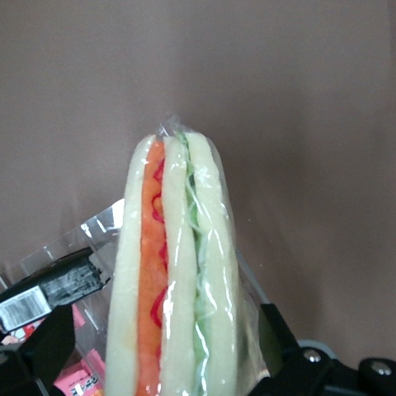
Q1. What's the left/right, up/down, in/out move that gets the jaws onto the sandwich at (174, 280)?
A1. Right: 0.004 m, then up: 0.021 m, then back: 0.017 m.

